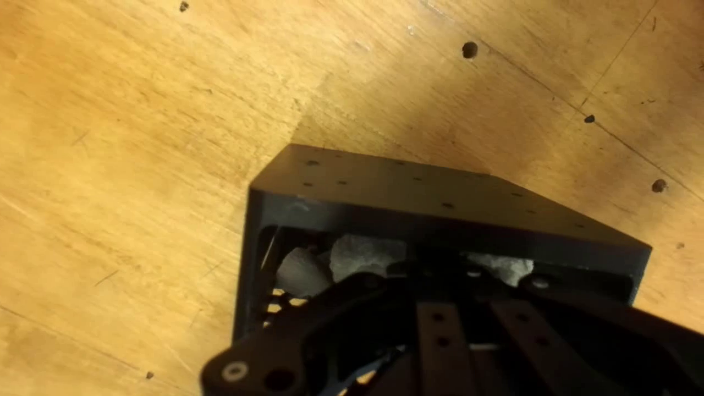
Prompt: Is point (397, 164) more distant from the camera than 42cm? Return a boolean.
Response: False

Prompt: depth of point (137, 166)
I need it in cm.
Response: About 24.8cm

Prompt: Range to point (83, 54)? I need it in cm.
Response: About 23.1cm

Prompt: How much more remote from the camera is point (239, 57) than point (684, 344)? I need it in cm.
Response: About 14.1cm

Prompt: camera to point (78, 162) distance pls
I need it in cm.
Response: About 24.5cm

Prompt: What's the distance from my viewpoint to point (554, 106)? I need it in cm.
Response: About 25.4cm

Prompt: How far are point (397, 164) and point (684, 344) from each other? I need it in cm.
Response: About 15.8cm

